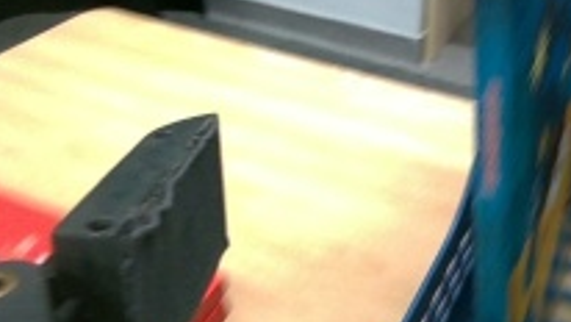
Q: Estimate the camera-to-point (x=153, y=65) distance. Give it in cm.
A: 54.8
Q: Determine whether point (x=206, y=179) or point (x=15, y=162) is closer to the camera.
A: point (x=206, y=179)
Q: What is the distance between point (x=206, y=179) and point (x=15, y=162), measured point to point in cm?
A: 40.0
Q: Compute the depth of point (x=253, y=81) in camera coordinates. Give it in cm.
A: 51.5
